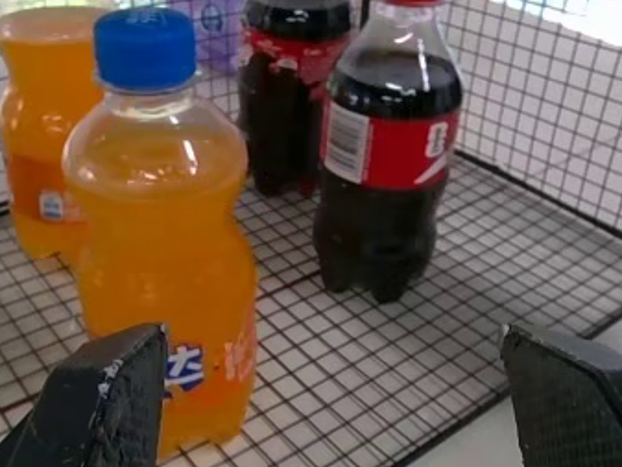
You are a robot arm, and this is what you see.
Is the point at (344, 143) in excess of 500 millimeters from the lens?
no

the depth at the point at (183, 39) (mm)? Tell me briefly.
Roughly 210 millimeters.

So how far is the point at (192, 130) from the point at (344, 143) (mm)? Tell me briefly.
Around 110 millimeters.

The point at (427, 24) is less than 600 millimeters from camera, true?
yes

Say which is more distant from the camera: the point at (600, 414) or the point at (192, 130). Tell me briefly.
The point at (192, 130) is further away.

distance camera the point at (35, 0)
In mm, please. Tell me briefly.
Roughly 304 millimeters from the viewpoint.

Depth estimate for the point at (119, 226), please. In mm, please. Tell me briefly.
221 millimeters, roughly.

